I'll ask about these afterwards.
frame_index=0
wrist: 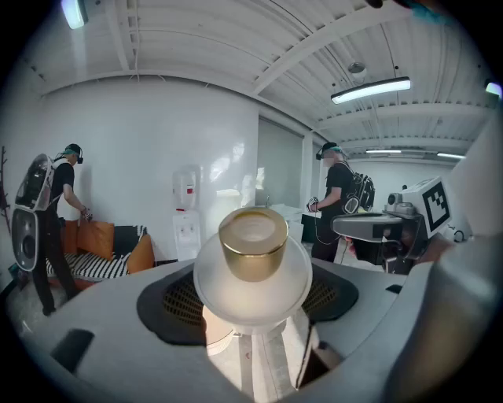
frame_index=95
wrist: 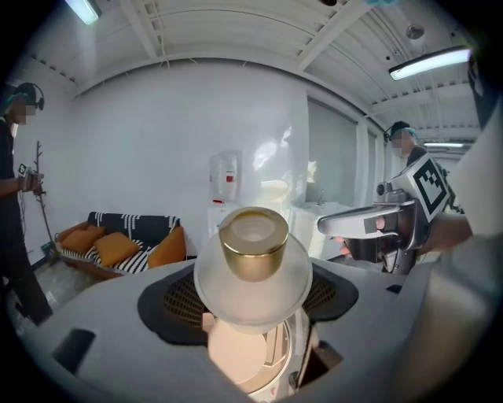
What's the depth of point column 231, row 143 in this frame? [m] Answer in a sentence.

The range from the camera to point column 231, row 143 is 1.28 m.

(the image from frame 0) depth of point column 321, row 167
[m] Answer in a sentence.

Point column 321, row 167 sits 3.47 m from the camera.

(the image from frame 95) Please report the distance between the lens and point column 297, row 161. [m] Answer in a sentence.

Point column 297, row 161 lies at roughly 1.50 m from the camera.

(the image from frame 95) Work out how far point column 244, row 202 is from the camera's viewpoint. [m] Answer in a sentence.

Judging by eye, point column 244, row 202 is 1.44 m from the camera.

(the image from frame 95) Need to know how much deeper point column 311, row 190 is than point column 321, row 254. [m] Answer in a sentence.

Measured from the camera, point column 311, row 190 sits behind point column 321, row 254 by 0.51 m.

